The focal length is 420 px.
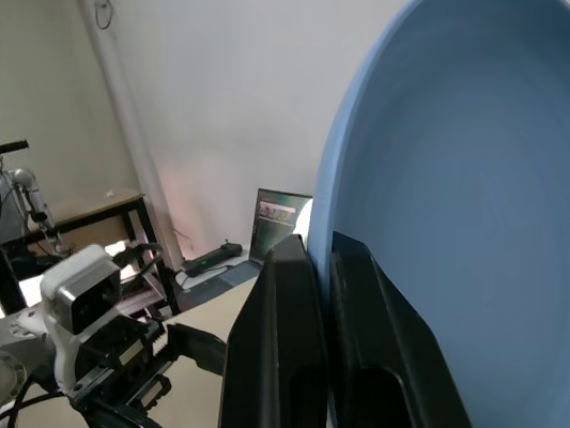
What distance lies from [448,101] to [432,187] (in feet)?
0.098

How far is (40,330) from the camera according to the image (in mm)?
305

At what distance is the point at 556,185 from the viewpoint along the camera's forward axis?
170 mm

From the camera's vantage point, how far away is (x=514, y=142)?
0.160 m

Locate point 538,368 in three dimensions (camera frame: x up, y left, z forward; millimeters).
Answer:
(-57, -93, 158)

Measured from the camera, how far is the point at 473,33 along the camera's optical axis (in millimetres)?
137

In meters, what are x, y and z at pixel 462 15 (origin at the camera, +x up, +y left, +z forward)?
(0.060, -0.053, 0.128)

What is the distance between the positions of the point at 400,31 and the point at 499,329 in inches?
4.31

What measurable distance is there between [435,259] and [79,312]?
0.221 meters

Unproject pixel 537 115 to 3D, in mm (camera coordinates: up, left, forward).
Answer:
(38, -96, 163)

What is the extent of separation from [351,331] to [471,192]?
4.02 inches

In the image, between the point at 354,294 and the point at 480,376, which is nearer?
the point at 354,294

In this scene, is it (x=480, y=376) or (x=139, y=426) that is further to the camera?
(x=139, y=426)

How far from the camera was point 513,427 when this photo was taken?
0.475 ft

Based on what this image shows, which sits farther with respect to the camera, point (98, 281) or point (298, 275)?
point (98, 281)

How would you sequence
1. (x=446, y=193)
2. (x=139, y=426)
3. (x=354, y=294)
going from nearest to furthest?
1. (x=354, y=294)
2. (x=446, y=193)
3. (x=139, y=426)

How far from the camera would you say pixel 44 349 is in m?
0.306

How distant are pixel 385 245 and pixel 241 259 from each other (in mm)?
1131

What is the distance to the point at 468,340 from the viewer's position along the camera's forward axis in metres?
0.145

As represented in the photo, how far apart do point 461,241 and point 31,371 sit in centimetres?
31.5

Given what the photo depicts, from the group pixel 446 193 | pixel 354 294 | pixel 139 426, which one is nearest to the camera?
pixel 354 294

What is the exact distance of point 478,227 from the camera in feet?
0.497

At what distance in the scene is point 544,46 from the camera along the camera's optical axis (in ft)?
0.505
